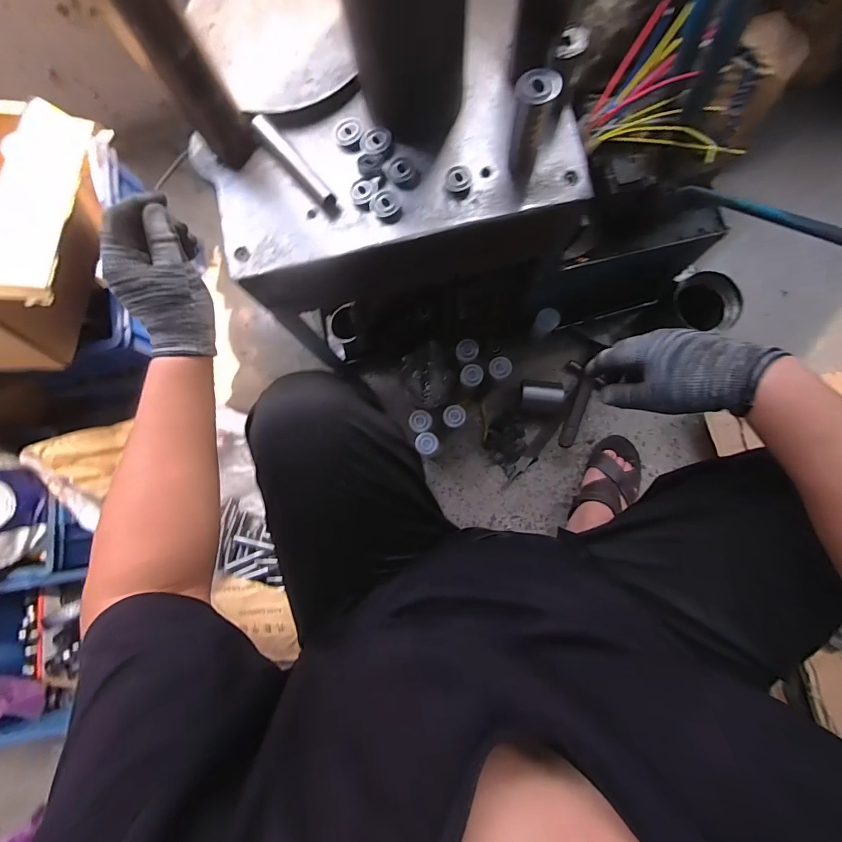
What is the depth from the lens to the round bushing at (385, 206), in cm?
49.6
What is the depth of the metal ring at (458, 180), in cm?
49.6
